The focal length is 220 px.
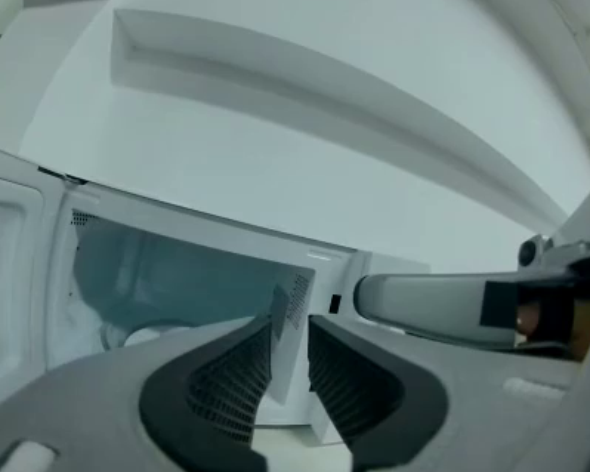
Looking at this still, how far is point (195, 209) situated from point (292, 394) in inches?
9.34

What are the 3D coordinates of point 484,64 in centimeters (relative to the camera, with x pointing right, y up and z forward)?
(90.8, 78.1, 66.9)

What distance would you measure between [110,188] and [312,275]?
240 millimetres

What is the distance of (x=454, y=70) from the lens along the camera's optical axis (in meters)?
0.592

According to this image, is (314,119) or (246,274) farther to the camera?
(314,119)

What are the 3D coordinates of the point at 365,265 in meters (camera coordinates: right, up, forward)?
(0.077, -0.033, 0.238)

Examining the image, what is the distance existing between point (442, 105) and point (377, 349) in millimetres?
790

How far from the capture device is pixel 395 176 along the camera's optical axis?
26.72 inches

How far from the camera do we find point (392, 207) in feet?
2.213

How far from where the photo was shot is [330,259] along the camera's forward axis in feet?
0.834

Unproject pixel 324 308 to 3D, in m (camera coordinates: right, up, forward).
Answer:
(0.033, -0.083, 0.252)

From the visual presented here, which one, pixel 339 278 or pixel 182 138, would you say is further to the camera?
pixel 182 138

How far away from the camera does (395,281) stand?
0.333ft

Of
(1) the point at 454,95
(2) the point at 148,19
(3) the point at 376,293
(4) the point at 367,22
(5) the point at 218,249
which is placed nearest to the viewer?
(3) the point at 376,293

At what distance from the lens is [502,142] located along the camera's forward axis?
2.140 feet

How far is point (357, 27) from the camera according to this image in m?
0.478

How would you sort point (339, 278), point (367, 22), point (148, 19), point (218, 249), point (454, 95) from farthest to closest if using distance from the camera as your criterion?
point (454, 95)
point (367, 22)
point (148, 19)
point (339, 278)
point (218, 249)

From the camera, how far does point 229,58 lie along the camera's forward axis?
510mm

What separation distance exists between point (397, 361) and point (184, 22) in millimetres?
730

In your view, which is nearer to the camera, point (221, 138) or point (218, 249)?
point (218, 249)

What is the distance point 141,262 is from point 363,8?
972 millimetres

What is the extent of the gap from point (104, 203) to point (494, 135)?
44.73 inches

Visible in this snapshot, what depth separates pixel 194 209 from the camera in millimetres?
215
